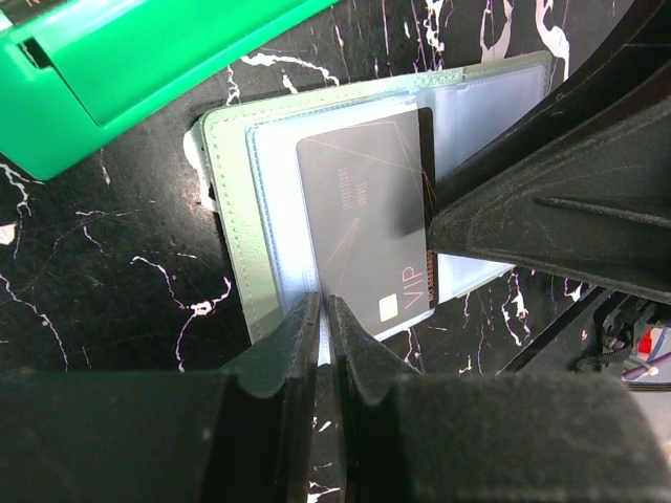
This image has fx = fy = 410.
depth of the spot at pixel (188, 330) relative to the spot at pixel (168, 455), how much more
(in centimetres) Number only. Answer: 10.4
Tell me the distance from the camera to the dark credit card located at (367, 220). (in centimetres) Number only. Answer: 14.8
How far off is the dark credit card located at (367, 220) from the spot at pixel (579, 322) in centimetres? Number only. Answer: 24.1
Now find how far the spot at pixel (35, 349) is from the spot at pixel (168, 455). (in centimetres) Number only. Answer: 10.8
